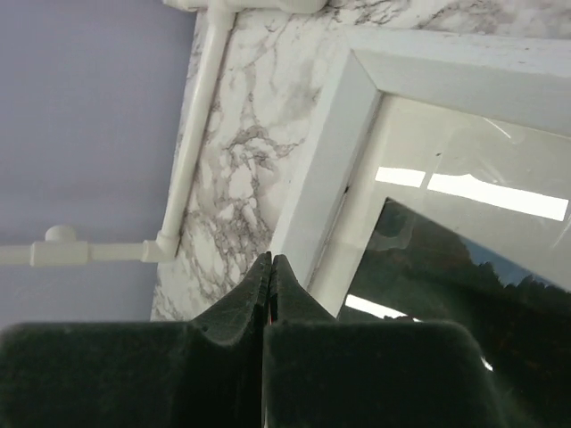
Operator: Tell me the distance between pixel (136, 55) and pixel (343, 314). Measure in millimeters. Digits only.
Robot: 552
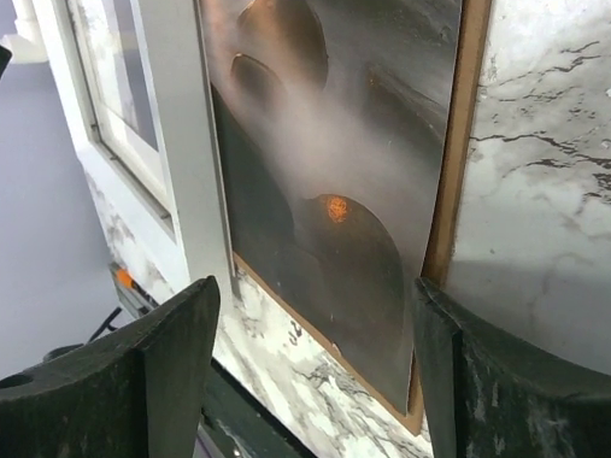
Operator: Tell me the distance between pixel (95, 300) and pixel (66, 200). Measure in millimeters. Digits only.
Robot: 175
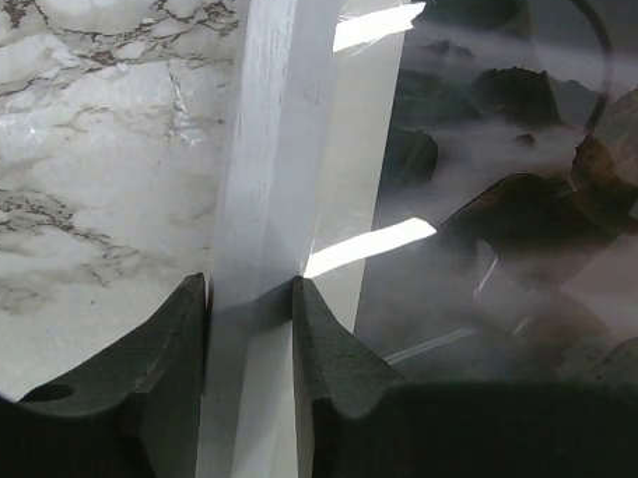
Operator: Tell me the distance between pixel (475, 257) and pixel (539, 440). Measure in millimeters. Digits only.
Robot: 174
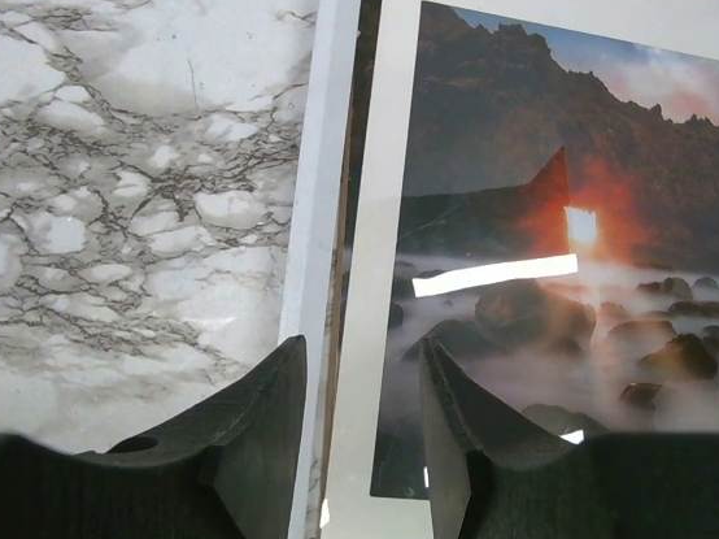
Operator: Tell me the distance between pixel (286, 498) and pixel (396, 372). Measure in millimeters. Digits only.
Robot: 184
